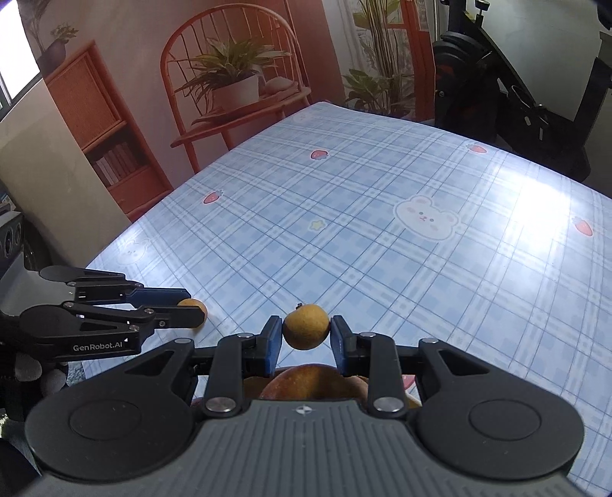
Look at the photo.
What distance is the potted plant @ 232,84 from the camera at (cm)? ~69.6 cm
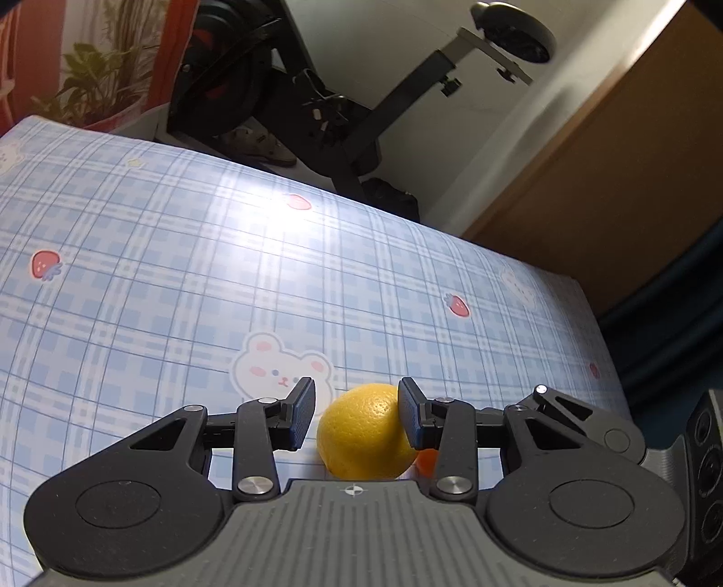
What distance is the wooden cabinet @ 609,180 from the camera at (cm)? ~38.4 cm
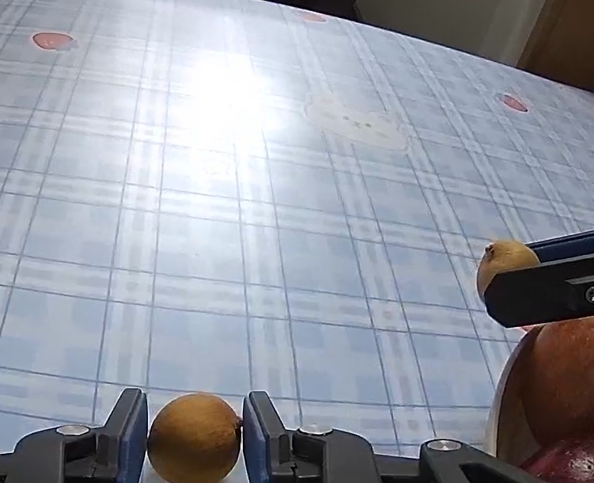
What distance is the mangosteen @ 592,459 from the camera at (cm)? ~14.3 cm
